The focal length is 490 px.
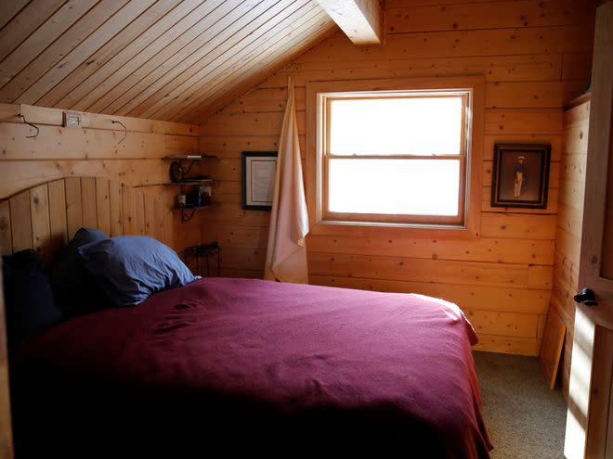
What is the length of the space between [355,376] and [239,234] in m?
2.41

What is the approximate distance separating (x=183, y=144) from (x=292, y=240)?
3.69 feet

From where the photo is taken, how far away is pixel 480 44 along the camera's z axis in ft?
10.9

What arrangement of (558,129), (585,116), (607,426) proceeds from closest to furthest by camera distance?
1. (607,426)
2. (585,116)
3. (558,129)

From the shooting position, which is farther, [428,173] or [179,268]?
[428,173]

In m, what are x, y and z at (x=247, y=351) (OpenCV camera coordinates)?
(-0.23, 0.48, 1.95)

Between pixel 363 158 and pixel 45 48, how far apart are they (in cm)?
229

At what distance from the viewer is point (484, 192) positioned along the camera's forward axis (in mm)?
3418

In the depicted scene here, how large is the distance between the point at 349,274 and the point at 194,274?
48.9 inches

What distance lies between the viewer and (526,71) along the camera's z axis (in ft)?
10.7

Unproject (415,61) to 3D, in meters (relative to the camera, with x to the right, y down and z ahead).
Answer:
(0.76, -1.18, 3.45)

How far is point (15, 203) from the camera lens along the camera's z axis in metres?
2.32

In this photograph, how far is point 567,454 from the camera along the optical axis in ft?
6.70

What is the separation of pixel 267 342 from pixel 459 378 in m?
0.76

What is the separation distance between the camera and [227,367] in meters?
1.80

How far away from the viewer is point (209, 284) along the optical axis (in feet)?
9.06

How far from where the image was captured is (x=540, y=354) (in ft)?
11.3

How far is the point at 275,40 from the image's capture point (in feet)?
10.4

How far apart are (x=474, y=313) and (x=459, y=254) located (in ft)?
1.47

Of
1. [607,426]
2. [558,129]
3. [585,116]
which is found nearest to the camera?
[607,426]

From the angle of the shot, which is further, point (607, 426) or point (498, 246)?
point (498, 246)

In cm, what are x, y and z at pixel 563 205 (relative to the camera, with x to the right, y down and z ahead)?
(165, -15, 318)

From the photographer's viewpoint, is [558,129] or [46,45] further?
[558,129]
